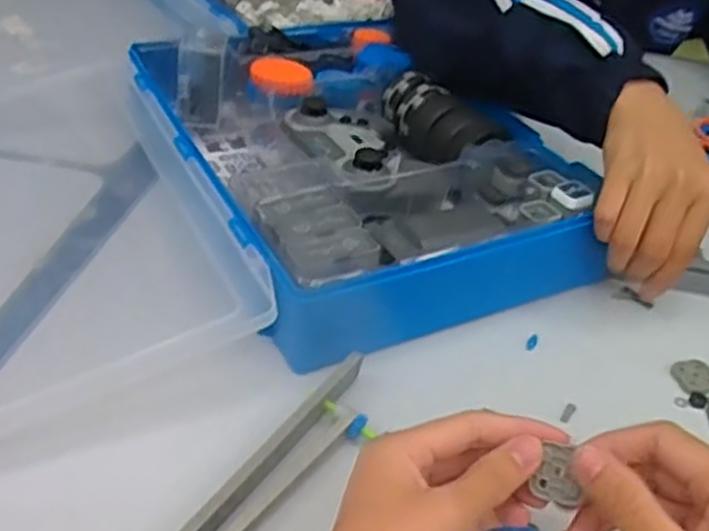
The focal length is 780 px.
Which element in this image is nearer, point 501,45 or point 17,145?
point 501,45

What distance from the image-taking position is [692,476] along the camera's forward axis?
1.027 feet

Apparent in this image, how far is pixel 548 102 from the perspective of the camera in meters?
0.563

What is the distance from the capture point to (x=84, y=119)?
0.702 m

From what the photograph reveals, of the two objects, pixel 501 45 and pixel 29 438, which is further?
pixel 501 45

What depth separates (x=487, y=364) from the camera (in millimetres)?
499

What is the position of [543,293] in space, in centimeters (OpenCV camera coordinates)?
(13.5, 2.0, 55.5)

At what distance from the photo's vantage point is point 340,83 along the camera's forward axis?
2.254 feet

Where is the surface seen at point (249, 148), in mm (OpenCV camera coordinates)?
(-91, -102, 677)

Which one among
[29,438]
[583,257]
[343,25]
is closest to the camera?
[29,438]

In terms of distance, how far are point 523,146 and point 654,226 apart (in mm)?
128

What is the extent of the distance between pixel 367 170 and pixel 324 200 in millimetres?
78

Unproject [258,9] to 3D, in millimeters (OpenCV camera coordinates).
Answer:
(-96, -256, 778)

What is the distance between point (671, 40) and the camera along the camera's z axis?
969mm

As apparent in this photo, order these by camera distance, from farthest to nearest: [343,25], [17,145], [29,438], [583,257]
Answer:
[343,25] → [17,145] → [583,257] → [29,438]

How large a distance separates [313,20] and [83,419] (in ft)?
1.663

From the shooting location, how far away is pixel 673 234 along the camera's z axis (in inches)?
19.80

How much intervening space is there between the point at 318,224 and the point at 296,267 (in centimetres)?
4.0

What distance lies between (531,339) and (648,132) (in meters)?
0.156

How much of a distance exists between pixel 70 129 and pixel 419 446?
1.624 feet

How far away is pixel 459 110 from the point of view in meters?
0.629

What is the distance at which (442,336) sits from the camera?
0.518 metres

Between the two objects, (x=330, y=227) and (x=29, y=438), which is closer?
(x=29, y=438)
